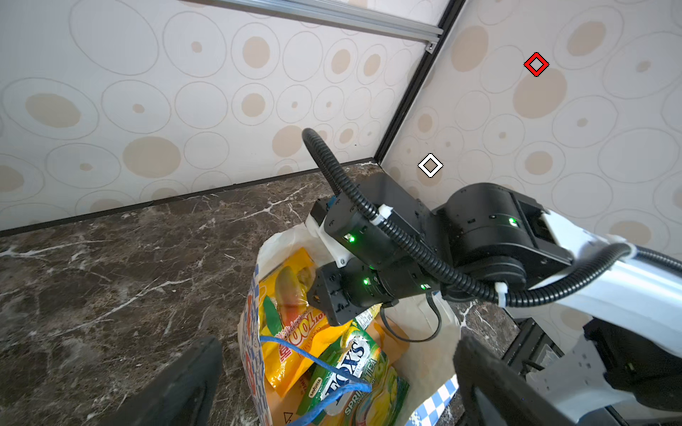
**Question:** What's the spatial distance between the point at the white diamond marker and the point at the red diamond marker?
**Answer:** approximately 0.36 m

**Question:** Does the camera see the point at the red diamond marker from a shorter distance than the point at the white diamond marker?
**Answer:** yes

